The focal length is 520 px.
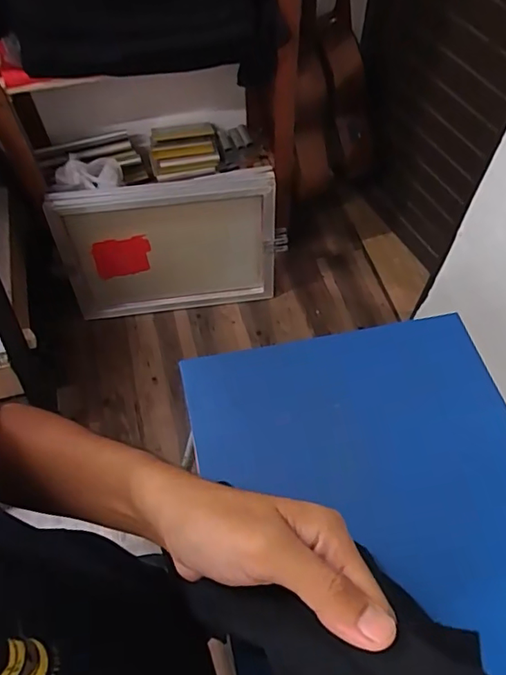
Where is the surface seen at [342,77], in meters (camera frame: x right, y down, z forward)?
(0.262, -0.763, 1.527)

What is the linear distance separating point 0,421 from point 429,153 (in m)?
1.761

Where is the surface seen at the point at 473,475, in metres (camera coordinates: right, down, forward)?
(0.347, 0.217, 0.819)

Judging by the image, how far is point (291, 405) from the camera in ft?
2.765

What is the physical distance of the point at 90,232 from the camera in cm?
158.9

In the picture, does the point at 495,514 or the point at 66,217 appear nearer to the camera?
the point at 495,514

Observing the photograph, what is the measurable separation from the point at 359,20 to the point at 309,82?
0.438m

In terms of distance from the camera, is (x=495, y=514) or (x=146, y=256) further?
(x=146, y=256)

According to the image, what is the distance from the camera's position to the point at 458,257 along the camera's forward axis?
54.66 inches

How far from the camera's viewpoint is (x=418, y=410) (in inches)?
33.19

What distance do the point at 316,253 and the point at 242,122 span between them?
558mm

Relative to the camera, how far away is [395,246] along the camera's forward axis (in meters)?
2.123

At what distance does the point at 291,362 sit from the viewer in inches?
33.15

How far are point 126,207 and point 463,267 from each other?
0.974m

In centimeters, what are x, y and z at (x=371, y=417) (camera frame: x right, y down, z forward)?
(19.2, 12.9, 84.1)

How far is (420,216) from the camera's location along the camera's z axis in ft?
6.607

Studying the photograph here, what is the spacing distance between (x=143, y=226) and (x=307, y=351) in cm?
96.4

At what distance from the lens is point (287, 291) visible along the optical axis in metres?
1.887

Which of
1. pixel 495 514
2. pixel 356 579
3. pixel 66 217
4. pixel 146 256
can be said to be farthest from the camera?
pixel 146 256

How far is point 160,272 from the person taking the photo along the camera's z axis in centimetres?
178.9

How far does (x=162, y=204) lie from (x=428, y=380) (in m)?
1.024

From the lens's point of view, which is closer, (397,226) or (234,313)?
(234,313)

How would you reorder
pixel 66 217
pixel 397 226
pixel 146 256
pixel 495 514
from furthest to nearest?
pixel 397 226 > pixel 146 256 > pixel 66 217 > pixel 495 514
